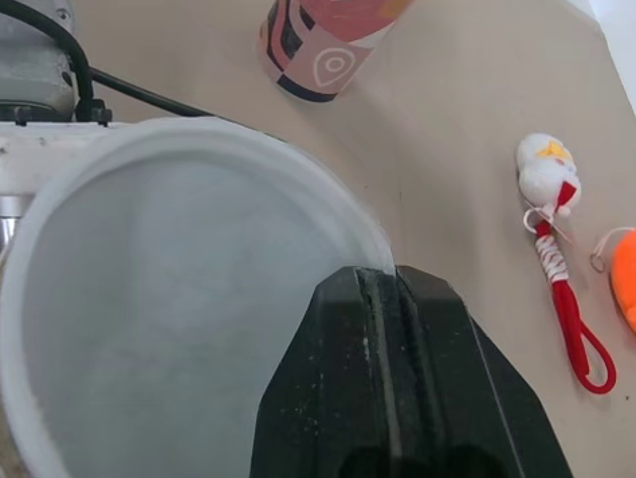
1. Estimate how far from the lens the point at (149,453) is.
Roughly 9.4 cm from the viewpoint.
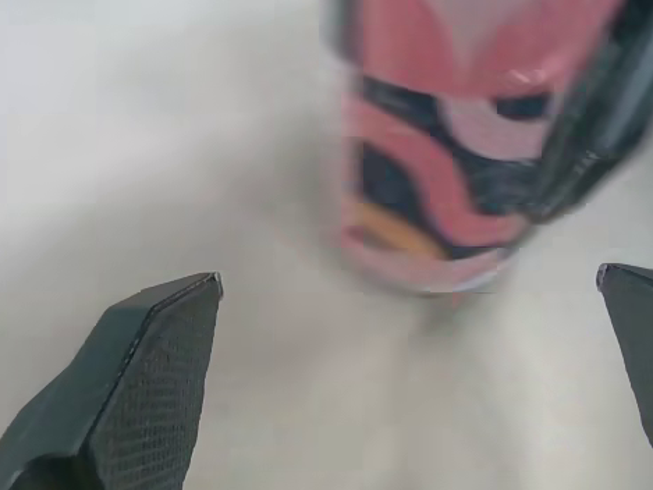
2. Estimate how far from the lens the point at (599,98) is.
Roughly 13.0 cm from the viewpoint.
